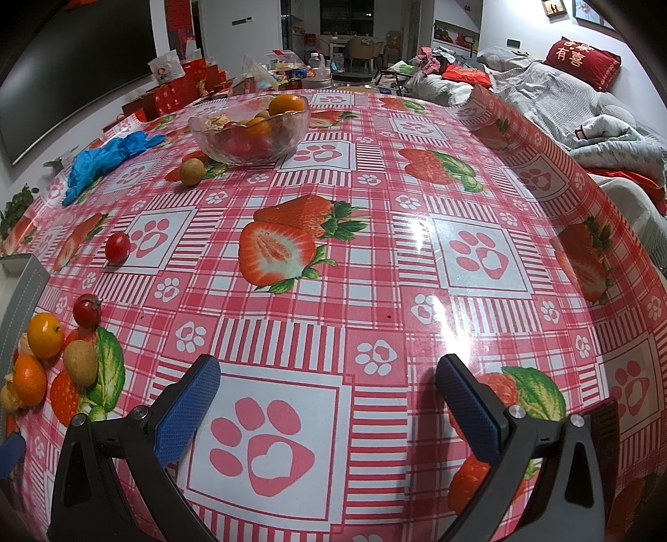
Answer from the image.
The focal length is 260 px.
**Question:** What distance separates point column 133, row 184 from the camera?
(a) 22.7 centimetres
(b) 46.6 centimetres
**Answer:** a

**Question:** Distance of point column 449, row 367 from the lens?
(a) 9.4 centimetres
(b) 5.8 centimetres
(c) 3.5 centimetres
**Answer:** a

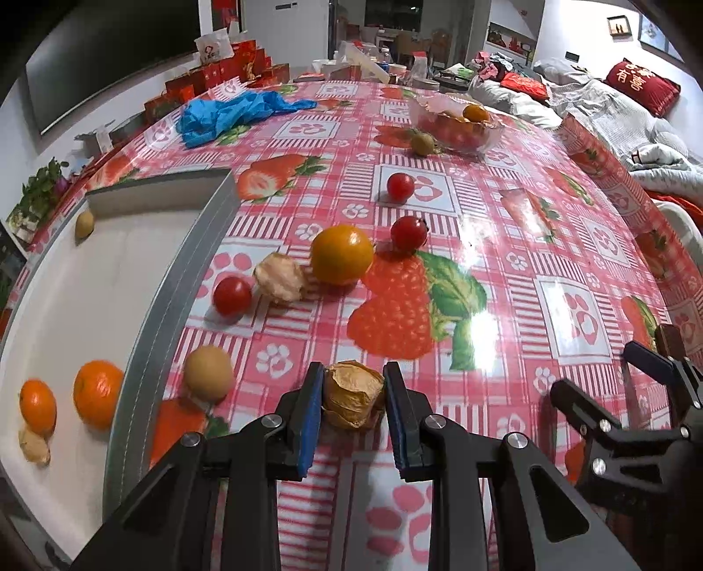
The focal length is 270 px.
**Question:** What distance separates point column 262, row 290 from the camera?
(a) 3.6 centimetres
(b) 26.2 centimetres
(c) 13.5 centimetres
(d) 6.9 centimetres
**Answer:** c

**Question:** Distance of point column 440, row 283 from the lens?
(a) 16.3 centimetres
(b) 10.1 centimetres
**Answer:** a

